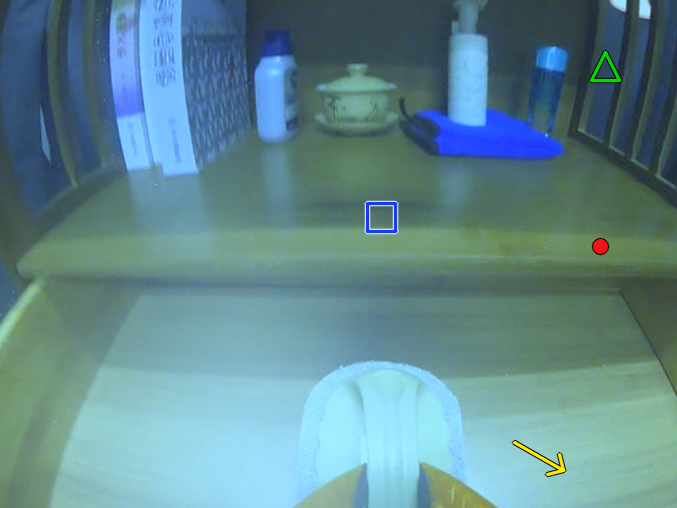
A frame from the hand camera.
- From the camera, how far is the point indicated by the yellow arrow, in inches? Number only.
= 7.4
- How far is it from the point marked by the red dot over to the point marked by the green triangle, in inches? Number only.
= 14.1
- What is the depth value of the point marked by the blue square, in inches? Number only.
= 9.4
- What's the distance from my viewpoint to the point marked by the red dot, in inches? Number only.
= 8.2
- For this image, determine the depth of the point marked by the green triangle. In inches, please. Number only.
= 14.4
